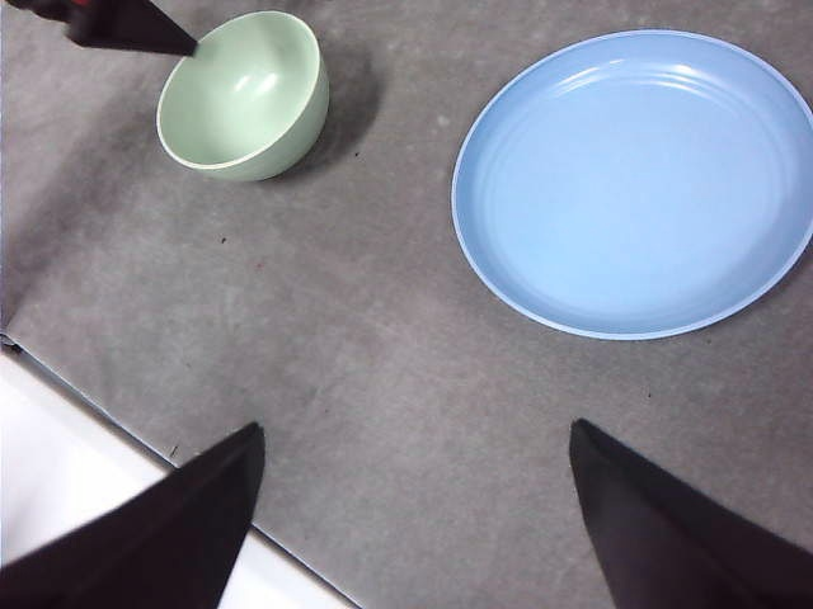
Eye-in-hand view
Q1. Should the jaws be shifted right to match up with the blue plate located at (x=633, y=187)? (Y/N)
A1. Y.

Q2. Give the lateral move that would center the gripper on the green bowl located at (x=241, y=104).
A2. 14.2 cm to the left.

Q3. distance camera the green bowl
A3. 46.6 cm.

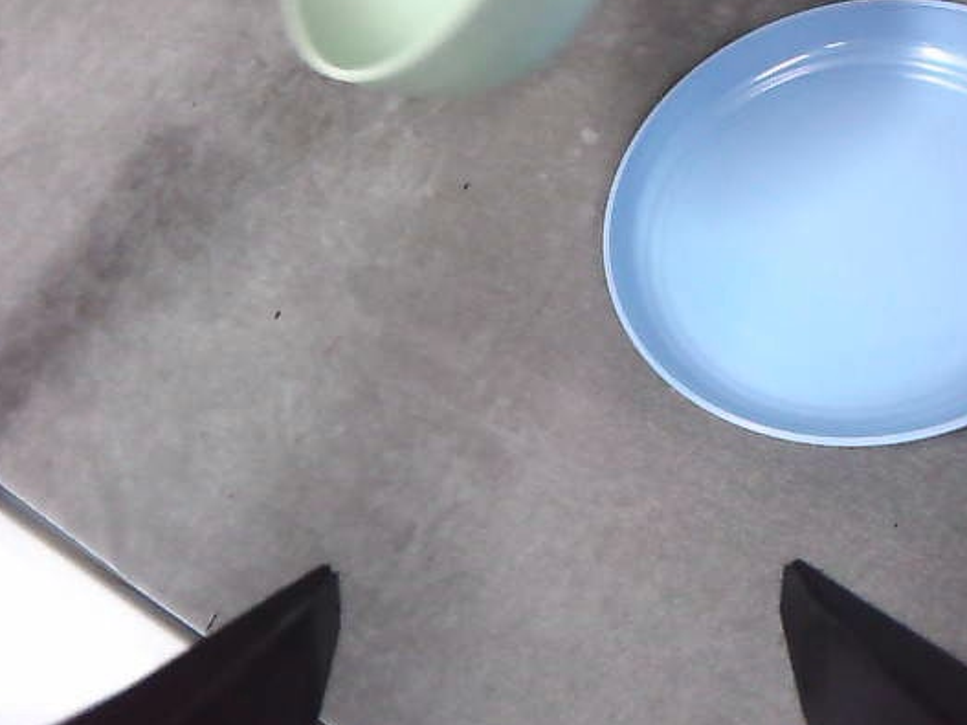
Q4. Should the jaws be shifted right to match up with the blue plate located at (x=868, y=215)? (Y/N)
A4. Y.

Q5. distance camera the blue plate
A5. 34.8 cm.

